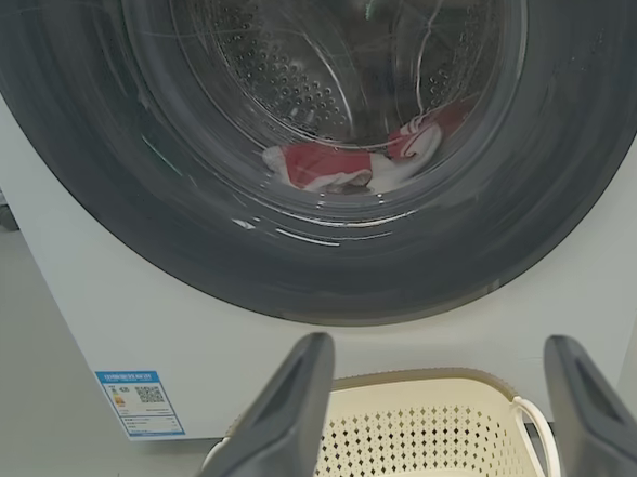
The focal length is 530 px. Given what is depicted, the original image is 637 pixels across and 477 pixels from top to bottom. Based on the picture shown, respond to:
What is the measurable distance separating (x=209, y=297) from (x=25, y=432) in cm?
40.3

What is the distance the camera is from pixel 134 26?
0.463 meters

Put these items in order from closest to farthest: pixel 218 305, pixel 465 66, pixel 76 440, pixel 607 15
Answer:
1. pixel 607 15
2. pixel 465 66
3. pixel 218 305
4. pixel 76 440

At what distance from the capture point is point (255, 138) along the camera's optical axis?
0.531 meters

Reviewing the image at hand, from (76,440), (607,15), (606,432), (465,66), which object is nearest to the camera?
(606,432)

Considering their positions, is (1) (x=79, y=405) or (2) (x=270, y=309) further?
(1) (x=79, y=405)

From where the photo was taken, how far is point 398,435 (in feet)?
1.900

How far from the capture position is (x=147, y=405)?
0.642m

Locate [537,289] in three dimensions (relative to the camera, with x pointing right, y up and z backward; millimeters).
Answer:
(218, -50, -502)

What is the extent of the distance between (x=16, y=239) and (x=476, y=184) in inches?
44.56

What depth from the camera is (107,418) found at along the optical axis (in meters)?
0.772

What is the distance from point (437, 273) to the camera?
463 mm

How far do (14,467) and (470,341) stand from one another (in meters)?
0.585

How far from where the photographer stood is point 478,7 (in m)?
0.429

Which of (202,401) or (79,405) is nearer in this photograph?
(202,401)

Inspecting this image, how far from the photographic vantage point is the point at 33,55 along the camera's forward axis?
436 mm

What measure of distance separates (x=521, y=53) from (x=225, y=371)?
43.5 cm

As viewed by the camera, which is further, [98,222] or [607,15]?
[98,222]

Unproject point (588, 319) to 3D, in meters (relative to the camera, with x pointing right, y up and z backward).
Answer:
(0.283, -0.084, -0.512)

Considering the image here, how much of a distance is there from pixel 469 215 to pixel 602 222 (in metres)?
0.133

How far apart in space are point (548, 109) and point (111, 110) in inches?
13.42

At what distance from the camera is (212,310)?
1.845ft

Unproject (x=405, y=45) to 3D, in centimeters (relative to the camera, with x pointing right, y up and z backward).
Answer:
(7.9, 17.3, -49.4)
